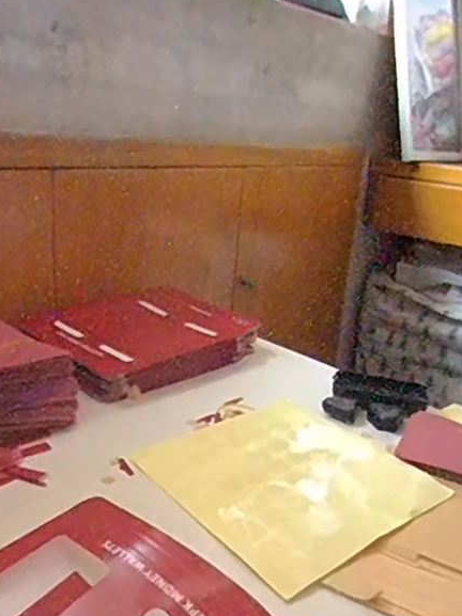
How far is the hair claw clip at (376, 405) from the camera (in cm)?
72.6
